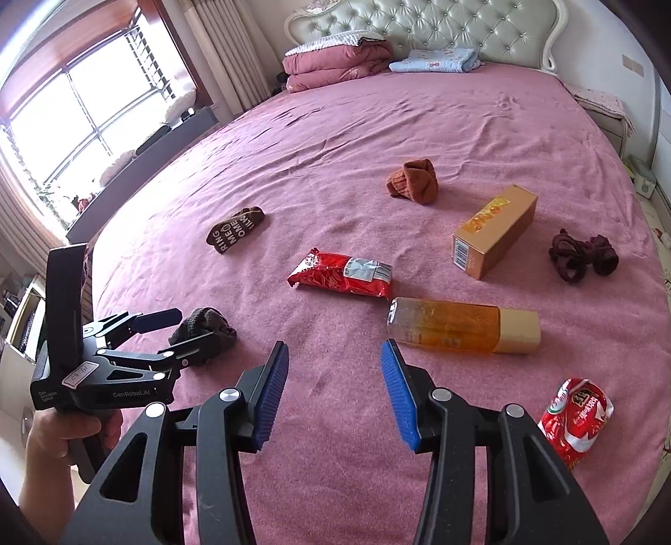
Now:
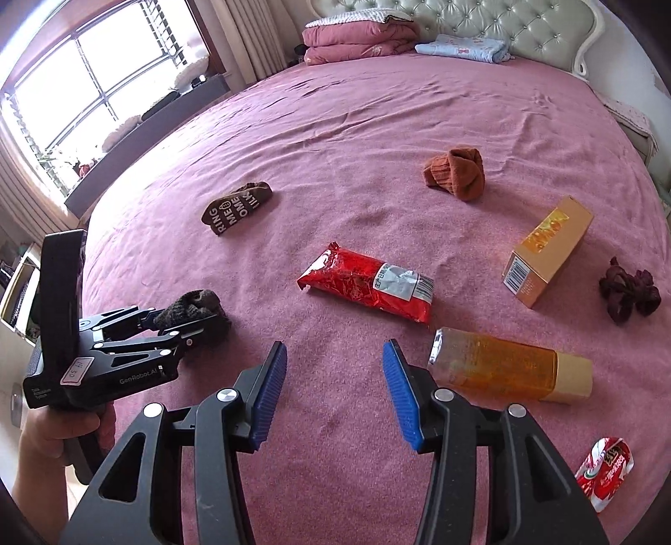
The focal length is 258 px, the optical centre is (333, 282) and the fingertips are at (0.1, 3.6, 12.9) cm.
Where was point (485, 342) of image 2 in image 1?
[433, 305]
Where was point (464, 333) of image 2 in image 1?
[415, 300]
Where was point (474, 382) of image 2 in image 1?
[427, 340]
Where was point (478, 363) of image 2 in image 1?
[429, 323]
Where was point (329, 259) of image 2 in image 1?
[311, 260]
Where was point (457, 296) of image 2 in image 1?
[413, 277]
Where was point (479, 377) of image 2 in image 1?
[431, 335]
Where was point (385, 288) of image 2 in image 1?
[352, 275]
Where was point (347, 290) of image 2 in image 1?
[325, 281]
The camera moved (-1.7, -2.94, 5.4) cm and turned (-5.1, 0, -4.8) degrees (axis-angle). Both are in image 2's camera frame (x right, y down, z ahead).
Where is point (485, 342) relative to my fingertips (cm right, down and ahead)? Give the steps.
In image 1: (433, 305)
Lens distortion: too large to triangulate
Depth by eye: about 13.1 cm
Right of the camera: about 9.0 cm
Down from the camera: about 3.6 cm
From the fingertips = (right, down, depth) - fingertips = (9.0, 3.6, 13.1) - (0.1, 3.6, 12.9) = (8.9, 0.0, 0.2) cm
Between the fingers? no
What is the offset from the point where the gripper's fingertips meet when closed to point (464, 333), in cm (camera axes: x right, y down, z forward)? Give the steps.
In image 1: (415, 300)
Lens distortion: too large to triangulate
Depth by eye: about 14.0 cm
Right of the camera: about 7.9 cm
Down from the camera: about 3.1 cm
From the fingertips = (right, down, depth) - fingertips = (7.9, 3.1, 14.0) - (0.1, 3.6, 12.9) = (7.8, -0.5, 1.1) cm
Between the fingers? no
